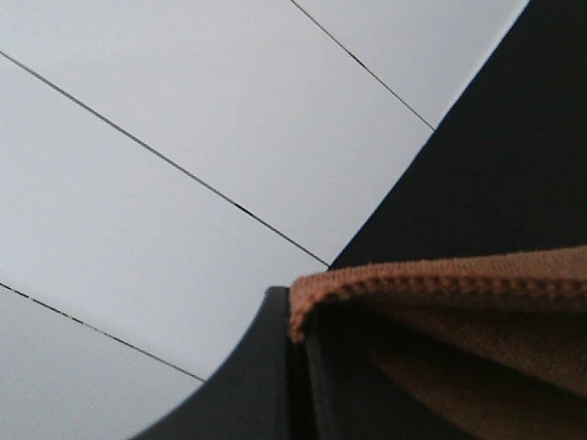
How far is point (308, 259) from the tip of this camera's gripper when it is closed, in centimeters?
89.4

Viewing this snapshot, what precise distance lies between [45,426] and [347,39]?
0.997 metres

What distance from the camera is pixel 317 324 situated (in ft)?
0.308

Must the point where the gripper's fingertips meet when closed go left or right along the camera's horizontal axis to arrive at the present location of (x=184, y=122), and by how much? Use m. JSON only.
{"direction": "left", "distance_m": 0.200}

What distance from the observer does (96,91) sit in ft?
2.575

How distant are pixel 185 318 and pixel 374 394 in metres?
0.948

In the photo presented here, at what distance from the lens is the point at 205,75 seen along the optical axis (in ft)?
2.735

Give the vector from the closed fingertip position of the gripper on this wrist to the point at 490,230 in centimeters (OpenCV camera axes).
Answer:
(31.9, 1.7, 61.3)

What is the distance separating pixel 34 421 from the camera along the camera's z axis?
36.49 inches

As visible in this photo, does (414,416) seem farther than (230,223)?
No

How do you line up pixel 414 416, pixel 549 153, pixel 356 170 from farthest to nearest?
pixel 356 170 → pixel 549 153 → pixel 414 416

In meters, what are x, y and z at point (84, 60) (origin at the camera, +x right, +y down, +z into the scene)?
(-0.347, -0.233, 0.766)

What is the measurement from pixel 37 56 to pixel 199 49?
0.262 m

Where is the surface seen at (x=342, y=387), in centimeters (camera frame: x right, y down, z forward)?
(0.8, 3.0, 7.3)

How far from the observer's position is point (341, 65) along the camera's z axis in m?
0.911

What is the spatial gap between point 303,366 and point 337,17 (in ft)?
2.900

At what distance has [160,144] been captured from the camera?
84.3 centimetres

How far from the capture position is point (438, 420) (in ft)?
0.208

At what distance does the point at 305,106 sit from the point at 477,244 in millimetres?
416

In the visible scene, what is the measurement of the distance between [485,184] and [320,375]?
0.795m

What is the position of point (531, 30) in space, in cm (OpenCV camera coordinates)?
(47.7, -33.7, 91.0)

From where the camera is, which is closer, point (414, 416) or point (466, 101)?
point (414, 416)

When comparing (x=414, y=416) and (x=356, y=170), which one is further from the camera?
(x=356, y=170)

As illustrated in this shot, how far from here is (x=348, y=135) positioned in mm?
960

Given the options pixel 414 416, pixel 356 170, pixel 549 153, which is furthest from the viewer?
pixel 356 170

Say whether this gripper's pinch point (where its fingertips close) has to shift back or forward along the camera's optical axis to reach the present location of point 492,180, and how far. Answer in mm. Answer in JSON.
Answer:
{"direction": "forward", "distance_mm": 667}

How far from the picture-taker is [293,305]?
10.0cm
